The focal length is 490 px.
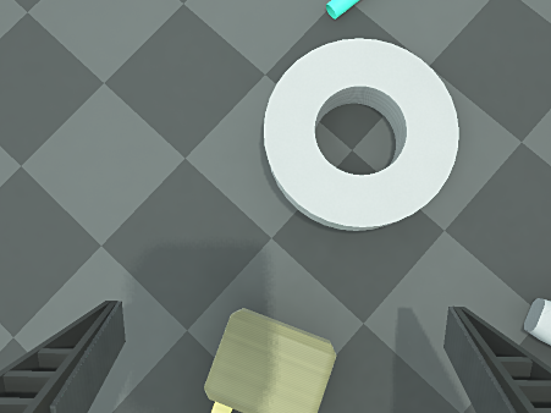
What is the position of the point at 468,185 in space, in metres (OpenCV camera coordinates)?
(0.073, -0.008, 0.184)

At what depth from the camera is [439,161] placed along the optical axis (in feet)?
0.545

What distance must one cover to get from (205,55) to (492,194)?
12.4 cm

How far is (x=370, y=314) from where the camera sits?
0.591ft

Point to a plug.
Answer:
(266,381)

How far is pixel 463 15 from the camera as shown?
191mm

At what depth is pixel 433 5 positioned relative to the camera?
0.192 metres

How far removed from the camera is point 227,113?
191 millimetres

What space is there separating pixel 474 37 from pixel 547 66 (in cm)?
3.0

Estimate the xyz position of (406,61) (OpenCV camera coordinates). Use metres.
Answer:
(0.046, -0.051, 0.171)

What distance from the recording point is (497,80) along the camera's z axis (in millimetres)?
188

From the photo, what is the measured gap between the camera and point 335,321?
7.10 inches

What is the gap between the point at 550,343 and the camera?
0.169m
